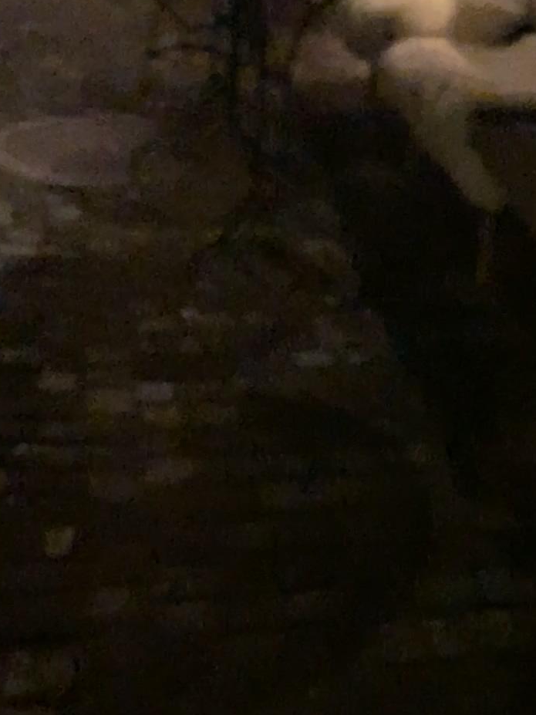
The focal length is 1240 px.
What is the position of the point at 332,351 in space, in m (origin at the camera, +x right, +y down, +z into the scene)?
(0.14, -0.01, 2.77)

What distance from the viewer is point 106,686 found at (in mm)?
1815

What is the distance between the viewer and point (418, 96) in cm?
290

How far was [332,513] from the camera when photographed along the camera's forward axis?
221 centimetres

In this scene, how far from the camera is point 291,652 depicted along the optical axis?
188 cm

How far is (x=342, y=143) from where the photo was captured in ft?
13.7

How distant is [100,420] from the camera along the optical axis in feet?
8.24

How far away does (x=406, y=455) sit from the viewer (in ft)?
7.78

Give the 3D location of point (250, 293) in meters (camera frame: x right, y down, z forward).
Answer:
(-0.04, -0.16, 3.07)

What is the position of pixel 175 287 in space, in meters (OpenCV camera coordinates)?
(-0.23, -0.17, 3.10)

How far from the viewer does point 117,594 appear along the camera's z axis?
2013 mm

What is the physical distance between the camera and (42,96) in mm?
4432
